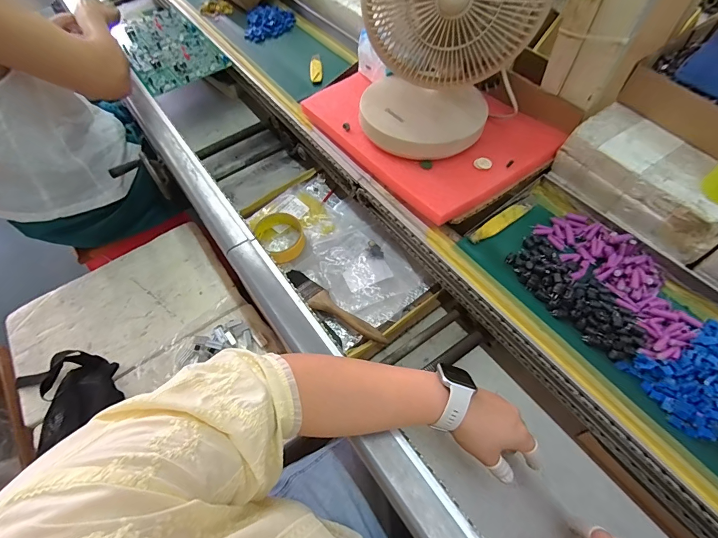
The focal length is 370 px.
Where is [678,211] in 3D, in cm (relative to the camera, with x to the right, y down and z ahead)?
(39.2, -6.9, 49.5)

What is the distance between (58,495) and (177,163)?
1.869 feet

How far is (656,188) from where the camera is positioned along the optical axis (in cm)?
50.4

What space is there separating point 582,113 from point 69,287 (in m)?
1.00

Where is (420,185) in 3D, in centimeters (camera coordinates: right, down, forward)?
(8.5, -11.7, 54.9)

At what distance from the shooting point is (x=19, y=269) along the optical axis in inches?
57.09

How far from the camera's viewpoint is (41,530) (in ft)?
0.52

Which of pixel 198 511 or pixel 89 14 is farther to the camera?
pixel 89 14

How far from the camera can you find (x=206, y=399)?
292 mm

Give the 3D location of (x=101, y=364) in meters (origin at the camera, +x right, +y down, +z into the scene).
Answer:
(-0.487, 0.181, 0.665)

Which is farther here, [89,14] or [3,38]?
[89,14]

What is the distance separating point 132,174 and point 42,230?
217 millimetres

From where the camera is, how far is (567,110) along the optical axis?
606 mm

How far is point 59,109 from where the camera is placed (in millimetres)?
732

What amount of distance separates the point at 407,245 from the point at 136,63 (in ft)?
2.46

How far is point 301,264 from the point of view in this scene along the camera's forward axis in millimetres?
633

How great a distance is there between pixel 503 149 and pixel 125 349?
0.76 m

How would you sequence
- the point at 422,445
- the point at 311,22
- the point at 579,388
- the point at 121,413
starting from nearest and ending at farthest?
the point at 121,413
the point at 579,388
the point at 422,445
the point at 311,22

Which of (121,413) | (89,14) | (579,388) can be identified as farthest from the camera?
(89,14)

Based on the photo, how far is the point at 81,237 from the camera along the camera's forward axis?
2.667 feet

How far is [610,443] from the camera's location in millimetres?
425

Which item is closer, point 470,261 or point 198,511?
point 198,511

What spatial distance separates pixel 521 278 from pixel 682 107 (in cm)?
30.9
